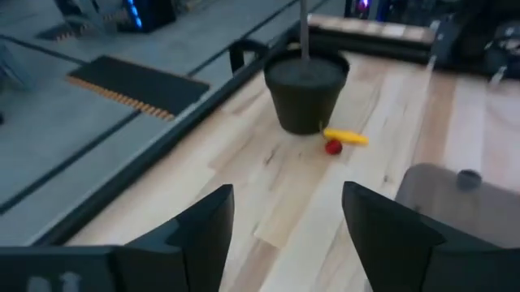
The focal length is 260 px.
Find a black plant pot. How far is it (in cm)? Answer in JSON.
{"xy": [306, 92], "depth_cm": 34.3}
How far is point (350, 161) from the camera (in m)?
0.378
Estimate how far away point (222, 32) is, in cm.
312.9
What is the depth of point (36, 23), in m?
3.634
